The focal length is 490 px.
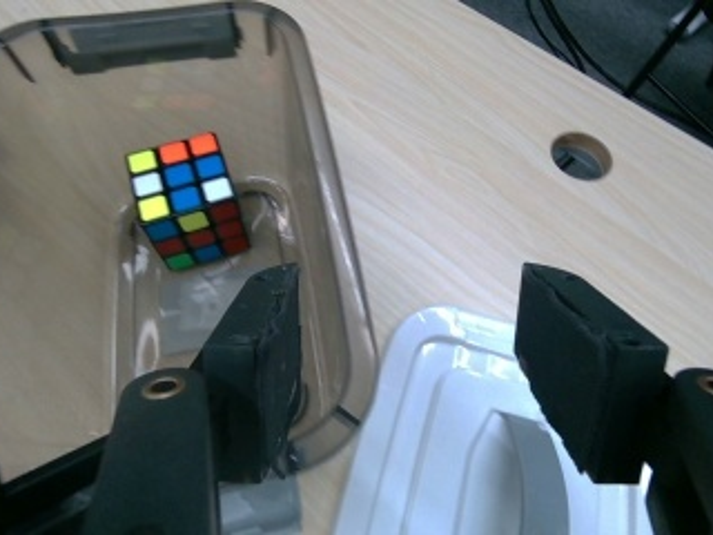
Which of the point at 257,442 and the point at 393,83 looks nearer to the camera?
the point at 257,442

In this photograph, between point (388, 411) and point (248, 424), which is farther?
point (388, 411)

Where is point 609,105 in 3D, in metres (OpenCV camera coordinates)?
(0.217, -0.139, 0.408)

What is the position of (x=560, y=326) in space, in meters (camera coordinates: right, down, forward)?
(0.035, 0.010, 0.082)

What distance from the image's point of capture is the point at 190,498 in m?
0.049

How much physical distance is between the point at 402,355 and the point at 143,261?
185mm

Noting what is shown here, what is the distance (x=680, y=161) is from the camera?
38.4 centimetres

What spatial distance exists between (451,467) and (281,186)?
22.2cm

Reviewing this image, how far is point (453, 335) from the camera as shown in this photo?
303 mm

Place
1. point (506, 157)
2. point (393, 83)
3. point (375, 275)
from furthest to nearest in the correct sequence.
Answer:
point (393, 83), point (506, 157), point (375, 275)

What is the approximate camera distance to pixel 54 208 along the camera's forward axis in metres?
0.294

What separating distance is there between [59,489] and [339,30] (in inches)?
17.75

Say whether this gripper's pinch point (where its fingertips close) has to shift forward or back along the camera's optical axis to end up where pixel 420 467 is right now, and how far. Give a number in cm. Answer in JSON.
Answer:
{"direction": "forward", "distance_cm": 16.0}

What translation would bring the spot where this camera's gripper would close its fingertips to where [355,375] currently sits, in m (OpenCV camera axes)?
(-0.012, 0.032, 0.059)

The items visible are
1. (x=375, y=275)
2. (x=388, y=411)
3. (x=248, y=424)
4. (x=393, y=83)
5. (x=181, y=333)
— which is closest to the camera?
(x=248, y=424)

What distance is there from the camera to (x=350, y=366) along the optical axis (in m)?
0.172

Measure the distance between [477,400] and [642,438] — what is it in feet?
0.743

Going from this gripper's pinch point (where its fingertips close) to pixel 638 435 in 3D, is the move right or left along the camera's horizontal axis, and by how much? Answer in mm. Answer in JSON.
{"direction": "right", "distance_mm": 31}

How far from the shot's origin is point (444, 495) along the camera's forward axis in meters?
0.266

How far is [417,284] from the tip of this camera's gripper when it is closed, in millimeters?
219

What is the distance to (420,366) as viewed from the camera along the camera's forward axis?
29.8 cm

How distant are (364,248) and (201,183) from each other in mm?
116

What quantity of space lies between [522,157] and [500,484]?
0.242m

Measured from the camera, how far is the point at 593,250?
345 millimetres

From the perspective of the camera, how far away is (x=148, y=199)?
0.280 m

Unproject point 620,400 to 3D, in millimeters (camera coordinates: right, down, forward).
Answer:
(39, 19, 70)
